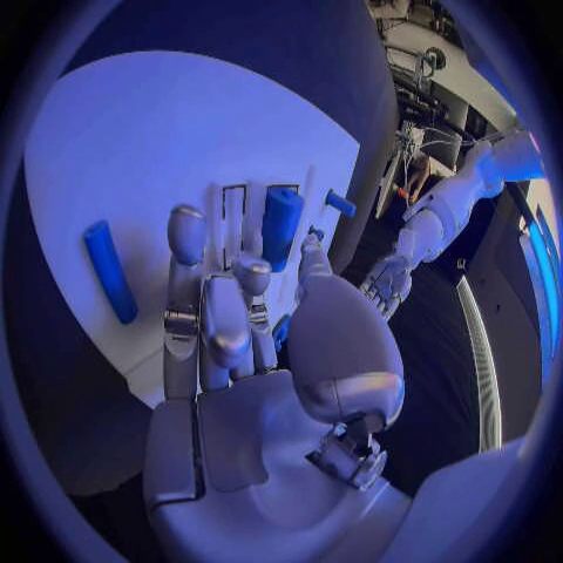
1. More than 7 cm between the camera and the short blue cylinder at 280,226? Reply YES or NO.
YES
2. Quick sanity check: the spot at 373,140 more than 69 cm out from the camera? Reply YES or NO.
NO
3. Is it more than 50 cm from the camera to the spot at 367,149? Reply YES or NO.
NO
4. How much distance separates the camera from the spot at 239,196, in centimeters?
11.3 cm
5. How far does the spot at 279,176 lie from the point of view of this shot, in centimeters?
13.7 cm
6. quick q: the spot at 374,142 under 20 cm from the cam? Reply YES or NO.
NO
